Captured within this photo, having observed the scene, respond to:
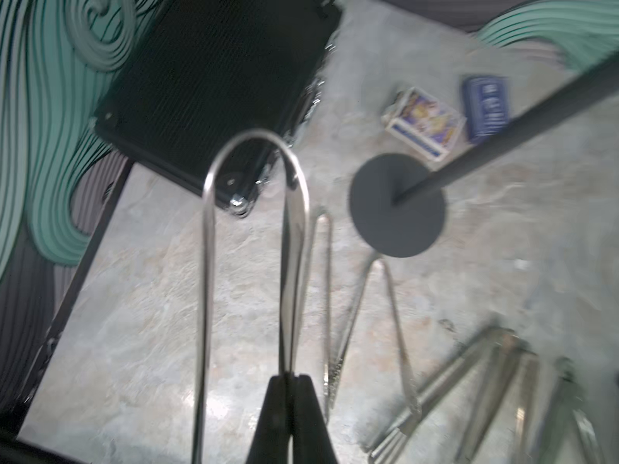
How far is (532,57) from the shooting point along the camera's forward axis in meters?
0.458

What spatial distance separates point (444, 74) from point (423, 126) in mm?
109

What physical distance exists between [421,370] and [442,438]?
81 mm

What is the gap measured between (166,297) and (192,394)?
12.6 cm

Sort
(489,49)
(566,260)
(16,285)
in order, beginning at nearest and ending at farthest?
(16,285), (566,260), (489,49)

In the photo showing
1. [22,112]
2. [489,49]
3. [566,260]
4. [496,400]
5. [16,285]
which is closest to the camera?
[22,112]

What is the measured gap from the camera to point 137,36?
32.9 cm

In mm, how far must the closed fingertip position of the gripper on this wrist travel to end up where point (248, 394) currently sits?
294

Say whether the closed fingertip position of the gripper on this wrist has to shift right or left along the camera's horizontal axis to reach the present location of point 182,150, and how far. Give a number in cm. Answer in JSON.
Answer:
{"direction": "left", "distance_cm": 14.9}

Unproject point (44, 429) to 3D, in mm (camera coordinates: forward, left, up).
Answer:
(301, 344, -240)

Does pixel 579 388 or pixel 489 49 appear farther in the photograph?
pixel 489 49

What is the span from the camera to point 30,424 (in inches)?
11.85

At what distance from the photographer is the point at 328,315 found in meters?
0.358

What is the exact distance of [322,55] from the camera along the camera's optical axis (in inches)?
13.60

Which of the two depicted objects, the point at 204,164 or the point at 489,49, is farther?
the point at 489,49

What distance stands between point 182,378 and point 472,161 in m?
0.406

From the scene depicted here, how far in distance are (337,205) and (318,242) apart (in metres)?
0.057

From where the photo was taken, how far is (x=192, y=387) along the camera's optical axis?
33.0 cm

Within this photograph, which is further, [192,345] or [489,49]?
[489,49]

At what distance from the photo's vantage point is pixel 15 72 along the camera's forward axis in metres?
0.217

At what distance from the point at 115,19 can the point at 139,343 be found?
1.252ft

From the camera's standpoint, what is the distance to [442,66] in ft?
1.430

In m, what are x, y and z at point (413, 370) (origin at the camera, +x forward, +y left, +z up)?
(0.358, -0.137, -0.174)

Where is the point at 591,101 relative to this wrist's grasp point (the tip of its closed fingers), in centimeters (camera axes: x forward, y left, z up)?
(6.6, -16.4, 12.0)

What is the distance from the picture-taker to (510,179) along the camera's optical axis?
41.9cm

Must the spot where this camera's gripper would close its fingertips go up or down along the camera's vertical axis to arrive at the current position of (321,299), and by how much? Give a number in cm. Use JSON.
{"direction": "down", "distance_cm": 3.5}

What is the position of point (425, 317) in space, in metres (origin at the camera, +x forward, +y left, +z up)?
(0.372, -0.158, -0.111)
